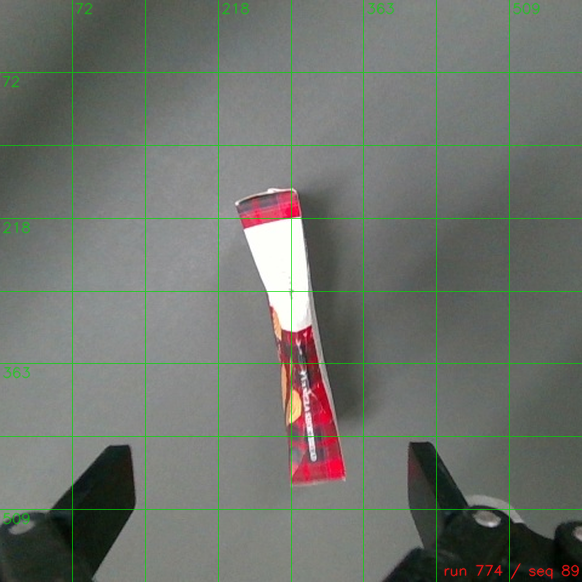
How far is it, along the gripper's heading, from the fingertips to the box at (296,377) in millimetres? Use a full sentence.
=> For the fingertips to be even with the box at (296,377), the arm must advance 153 millimeters.
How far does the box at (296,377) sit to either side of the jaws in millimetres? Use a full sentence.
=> The lateral move that lines the hand up with the box at (296,377) is 9 millimeters right.
